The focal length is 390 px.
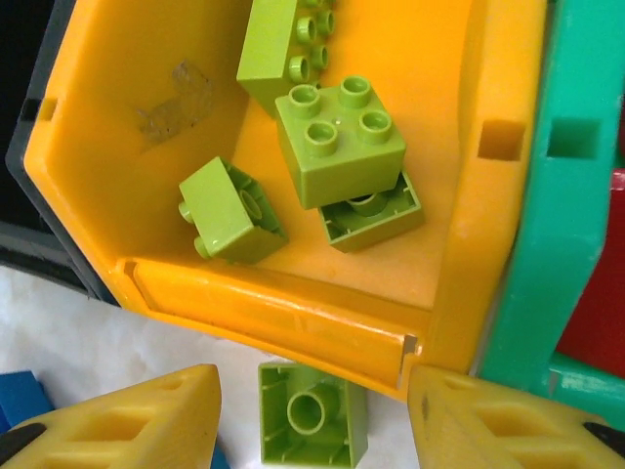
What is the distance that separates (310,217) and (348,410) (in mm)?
73

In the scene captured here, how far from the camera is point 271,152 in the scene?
167 millimetres

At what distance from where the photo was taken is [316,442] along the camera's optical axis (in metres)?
0.12

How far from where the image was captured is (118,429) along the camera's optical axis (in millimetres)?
71

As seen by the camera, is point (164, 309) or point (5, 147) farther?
point (5, 147)

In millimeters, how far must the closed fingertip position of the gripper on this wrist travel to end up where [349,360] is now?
17

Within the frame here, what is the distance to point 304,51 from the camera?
147mm

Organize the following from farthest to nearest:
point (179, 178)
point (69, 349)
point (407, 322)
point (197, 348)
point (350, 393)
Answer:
1. point (69, 349)
2. point (197, 348)
3. point (179, 178)
4. point (350, 393)
5. point (407, 322)

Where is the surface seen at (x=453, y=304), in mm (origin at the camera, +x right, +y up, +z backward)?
(28, -13, -75)

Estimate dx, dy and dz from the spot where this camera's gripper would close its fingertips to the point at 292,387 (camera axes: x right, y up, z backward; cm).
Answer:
(-0.8, -1.8, -4.5)

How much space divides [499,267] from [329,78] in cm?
12.4

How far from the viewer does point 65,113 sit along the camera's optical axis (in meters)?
0.10

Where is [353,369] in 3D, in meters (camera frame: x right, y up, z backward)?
(0.011, -0.037, -0.108)

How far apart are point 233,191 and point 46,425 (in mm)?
86

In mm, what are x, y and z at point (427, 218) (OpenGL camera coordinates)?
(41, 7, -138)

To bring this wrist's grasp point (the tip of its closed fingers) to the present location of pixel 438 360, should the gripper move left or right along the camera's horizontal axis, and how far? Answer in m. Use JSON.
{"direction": "right", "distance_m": 0.028}

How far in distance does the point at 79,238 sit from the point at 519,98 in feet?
0.40

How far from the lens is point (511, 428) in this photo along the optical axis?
0.234 feet

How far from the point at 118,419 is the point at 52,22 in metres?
0.12

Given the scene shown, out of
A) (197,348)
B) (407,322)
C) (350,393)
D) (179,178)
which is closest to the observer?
(407,322)

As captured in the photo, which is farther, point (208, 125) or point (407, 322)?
point (208, 125)

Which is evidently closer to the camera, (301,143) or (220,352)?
(301,143)

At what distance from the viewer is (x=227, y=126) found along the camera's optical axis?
0.16m

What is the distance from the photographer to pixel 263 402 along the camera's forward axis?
0.13 meters

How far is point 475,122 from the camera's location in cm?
6.5

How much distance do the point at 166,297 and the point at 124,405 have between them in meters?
0.06

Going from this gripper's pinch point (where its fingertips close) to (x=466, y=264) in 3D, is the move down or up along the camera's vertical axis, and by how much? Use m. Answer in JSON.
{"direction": "up", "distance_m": 0.031}
